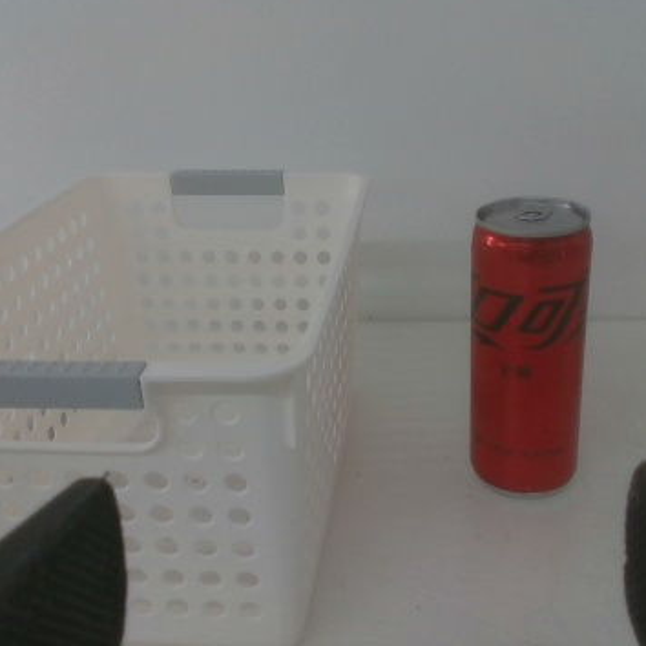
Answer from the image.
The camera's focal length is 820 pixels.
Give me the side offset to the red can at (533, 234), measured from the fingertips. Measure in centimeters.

7.7 centimetres right

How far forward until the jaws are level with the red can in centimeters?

24.6 centimetres

